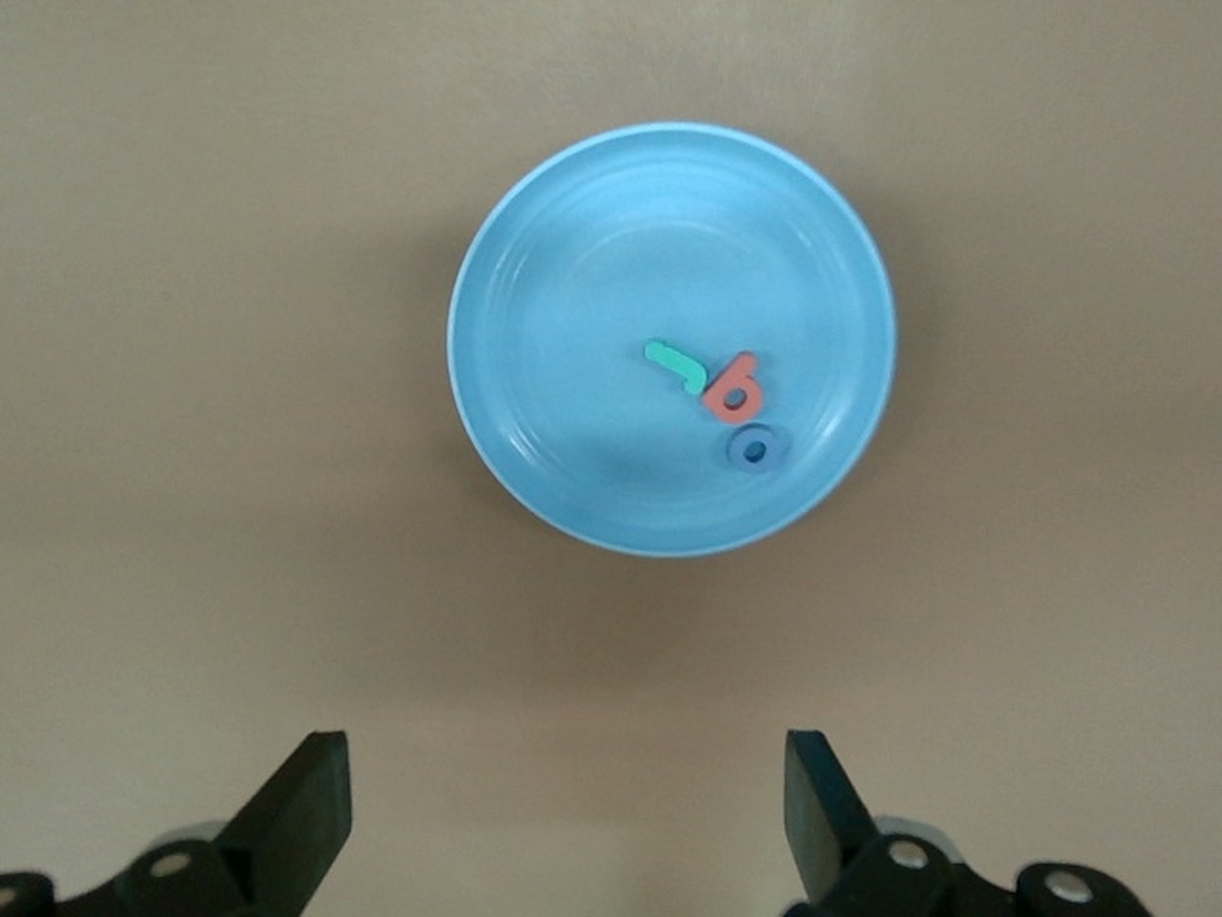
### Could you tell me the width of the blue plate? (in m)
The blue plate measures 0.196 m across.

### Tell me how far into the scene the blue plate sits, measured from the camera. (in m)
The blue plate lies at roughly 0.325 m from the camera.

